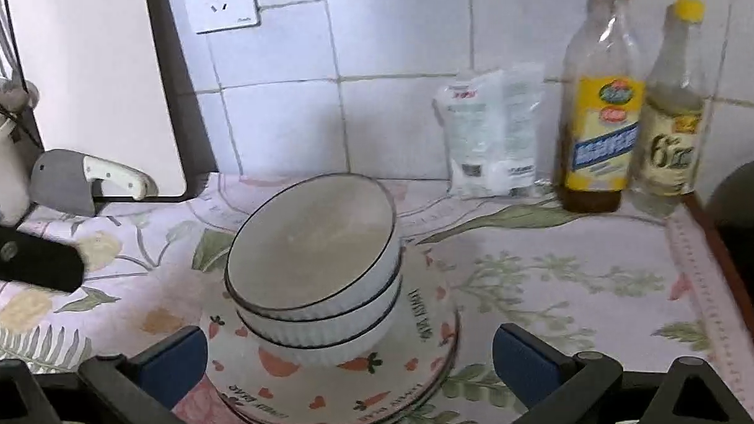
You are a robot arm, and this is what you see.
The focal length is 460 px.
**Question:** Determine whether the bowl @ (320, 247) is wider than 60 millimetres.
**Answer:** yes

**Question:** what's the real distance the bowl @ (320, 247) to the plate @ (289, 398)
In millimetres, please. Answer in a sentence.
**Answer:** They're about 114 millimetres apart.

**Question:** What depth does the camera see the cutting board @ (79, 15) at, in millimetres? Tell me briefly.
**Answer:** Around 466 millimetres.

